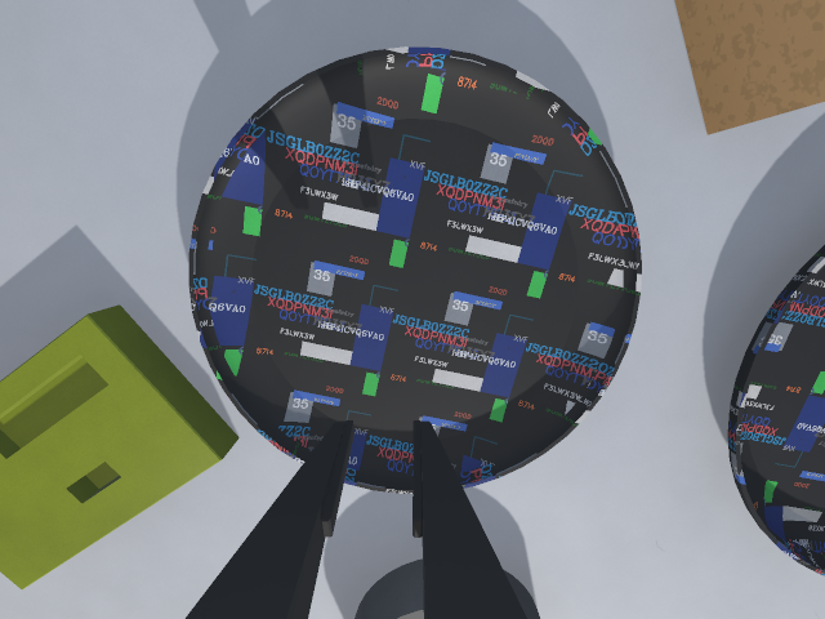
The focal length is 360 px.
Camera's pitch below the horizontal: 76°
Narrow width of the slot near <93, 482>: 9 mm
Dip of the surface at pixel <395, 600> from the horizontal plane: 90°
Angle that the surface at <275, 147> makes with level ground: 25°
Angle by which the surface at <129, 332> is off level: 90°
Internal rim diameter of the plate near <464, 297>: 162 mm
